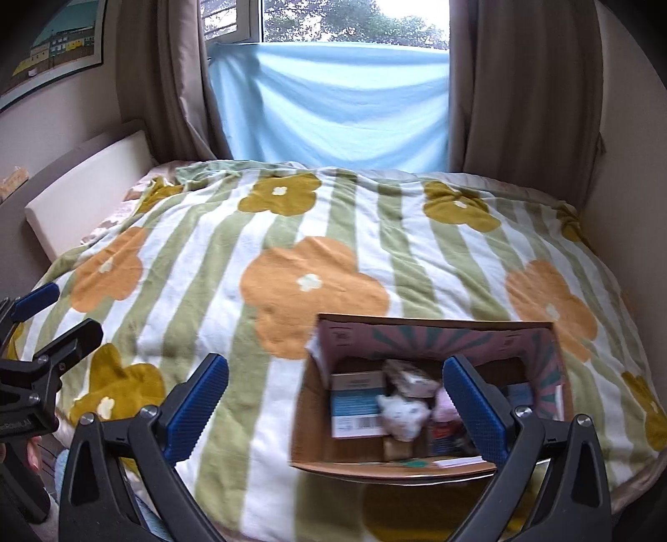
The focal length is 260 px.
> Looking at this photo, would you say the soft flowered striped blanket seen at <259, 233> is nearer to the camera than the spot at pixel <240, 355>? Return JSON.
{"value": false}
